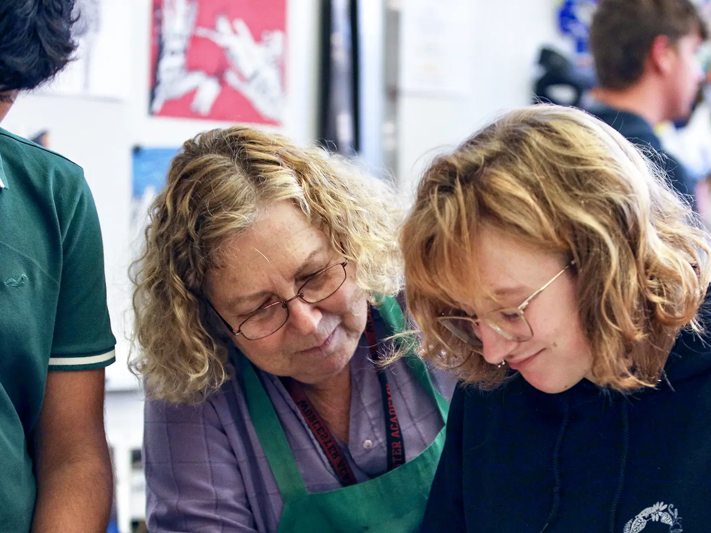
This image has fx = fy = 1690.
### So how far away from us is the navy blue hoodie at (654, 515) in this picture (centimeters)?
Approximately 152.5 cm.

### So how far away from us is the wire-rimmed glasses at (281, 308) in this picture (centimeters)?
Approximately 174.4 cm.

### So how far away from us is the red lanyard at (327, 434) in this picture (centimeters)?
Approximately 181.7 cm.

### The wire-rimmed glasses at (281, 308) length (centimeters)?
Approximately 13.5 cm.

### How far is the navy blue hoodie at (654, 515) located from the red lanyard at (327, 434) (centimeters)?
Approximately 43.7 cm.

